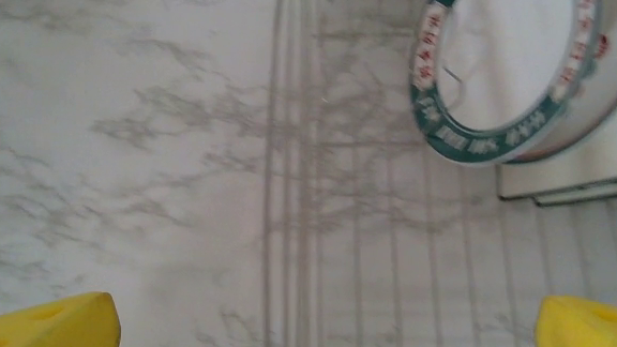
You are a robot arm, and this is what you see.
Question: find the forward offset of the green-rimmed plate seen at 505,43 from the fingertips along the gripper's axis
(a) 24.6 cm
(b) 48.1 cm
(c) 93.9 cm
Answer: a

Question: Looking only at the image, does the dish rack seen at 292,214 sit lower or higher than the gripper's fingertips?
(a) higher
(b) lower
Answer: a

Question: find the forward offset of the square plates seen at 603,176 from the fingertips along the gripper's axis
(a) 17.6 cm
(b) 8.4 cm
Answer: a

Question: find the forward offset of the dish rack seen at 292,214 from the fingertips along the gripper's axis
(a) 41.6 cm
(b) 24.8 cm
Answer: b

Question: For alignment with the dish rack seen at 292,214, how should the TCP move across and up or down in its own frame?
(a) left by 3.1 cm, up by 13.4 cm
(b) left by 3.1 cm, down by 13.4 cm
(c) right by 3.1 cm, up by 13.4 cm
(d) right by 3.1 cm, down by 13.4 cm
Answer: b

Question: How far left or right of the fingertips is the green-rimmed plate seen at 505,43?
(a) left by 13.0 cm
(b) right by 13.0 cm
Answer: b

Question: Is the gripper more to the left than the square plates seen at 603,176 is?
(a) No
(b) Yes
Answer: b

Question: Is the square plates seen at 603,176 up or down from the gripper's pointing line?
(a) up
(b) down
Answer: b

